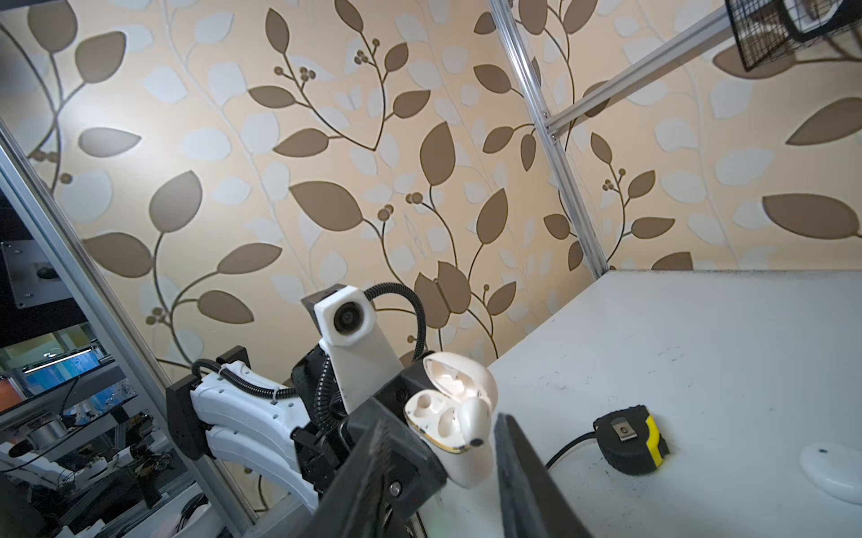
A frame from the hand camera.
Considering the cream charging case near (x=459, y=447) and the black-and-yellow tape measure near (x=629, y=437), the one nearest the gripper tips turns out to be the cream charging case.
